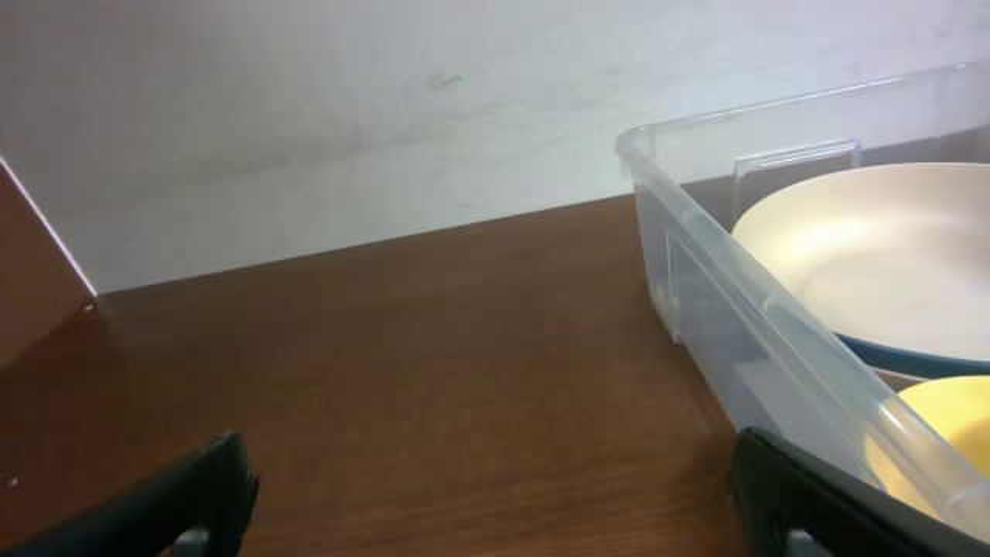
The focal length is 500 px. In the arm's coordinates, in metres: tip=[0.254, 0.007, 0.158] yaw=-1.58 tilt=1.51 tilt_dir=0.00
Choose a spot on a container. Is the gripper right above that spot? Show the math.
Container: pixel (709, 161)
Where the gripper would land: below the image
Error right in the image ≈ 0.155 m
Error up in the image ≈ 0.312 m
Image right, in the arm's axes = (cos(yaw), sin(yaw)) = (cos(-1.58), sin(-1.58)) = (-0.009, -1.000)
Image up, in the arm's axes = (-sin(yaw), cos(yaw)) = (1.000, -0.009)
Move = error right · image right + error up · image up = 0.155 · (-0.009, -1.000) + 0.312 · (1.000, -0.009) = (0.311, -0.158) m
Goal = tip + move = (0.254, 0.007) + (0.311, -0.158) = (0.565, -0.151) m
Distance to move = √(0.311² + (-0.158)²) = 0.349 m
Lined up (within 0.02 m)? 0.349 ≥ 0.02, so no
